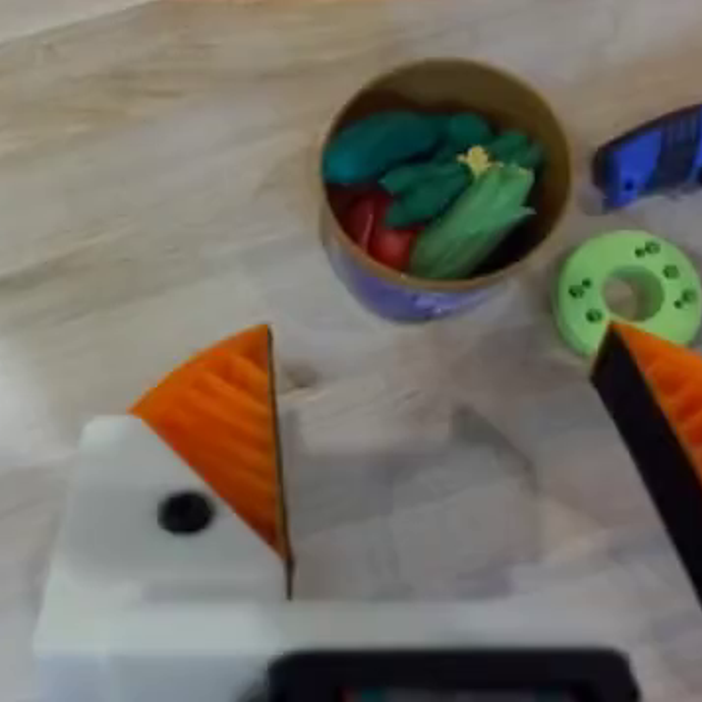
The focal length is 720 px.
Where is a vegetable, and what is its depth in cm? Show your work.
Position in the image: (457, 240)
Edge pixels: (454, 204), (494, 245)
Apparent size = sqrt((494 - 454)^2 + (245 - 204)^2) = 57 px
Real size ≈ 3.3 cm
Depth = focal length * real size / apparent size = 720 * 3.3 / 57 = 41.7 cm
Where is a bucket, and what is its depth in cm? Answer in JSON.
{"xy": [439, 83], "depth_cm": 44.0}
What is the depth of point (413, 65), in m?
0.432
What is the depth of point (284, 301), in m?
0.499
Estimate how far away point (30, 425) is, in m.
0.480
